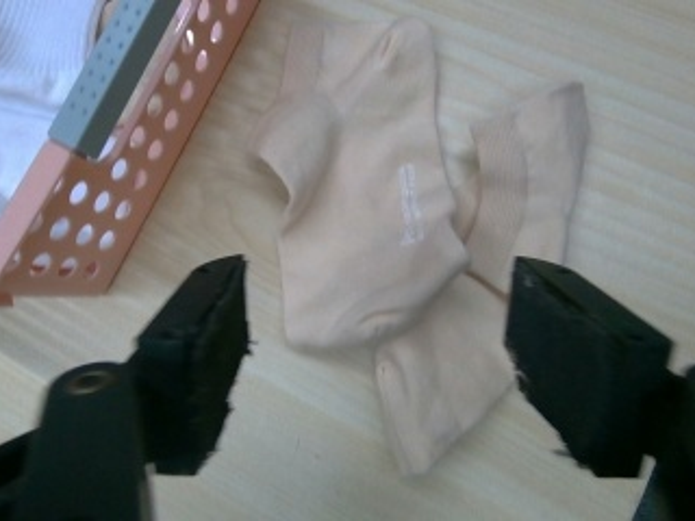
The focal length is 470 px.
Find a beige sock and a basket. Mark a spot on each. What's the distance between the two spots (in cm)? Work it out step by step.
Beige sock: at (444, 365), depth ~ 20.2 cm
Basket: at (53, 252), depth ~ 17.4 cm
Gap in the image plane ~ 15.8 cm
Depth gap = 20.2 - 17.4 = 2.8 cm
Straight-line distance = sqrt(gap in the image plane**2 + depth gap**2) = sqrt(15.8**2 + 2.8**2) = 16.0 cm
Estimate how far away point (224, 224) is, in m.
0.222
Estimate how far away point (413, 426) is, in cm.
20.1
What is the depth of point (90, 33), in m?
0.221
